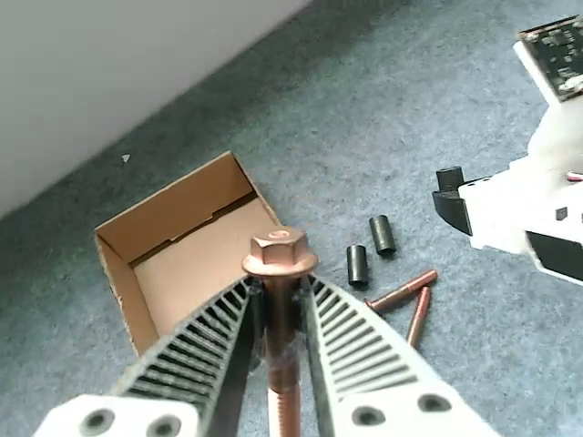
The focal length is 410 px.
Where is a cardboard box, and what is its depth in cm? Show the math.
Pixel: (173, 249)
Edges: (114, 294), (257, 190)
Size in the image = √((257 - 114)² + (294 - 190)²) = 177 px
Physical size ≈ 16.9 cm
Depth = focal length · physical size / size in the image = 410 · 16.9 / 177 = 39.1 cm
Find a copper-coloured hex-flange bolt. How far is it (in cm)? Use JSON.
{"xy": [280, 259], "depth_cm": 12.2}
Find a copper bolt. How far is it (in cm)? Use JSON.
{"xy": [417, 320], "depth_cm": 34.1}
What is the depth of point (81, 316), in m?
0.407
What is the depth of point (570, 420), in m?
0.298
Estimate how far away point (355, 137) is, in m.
0.443
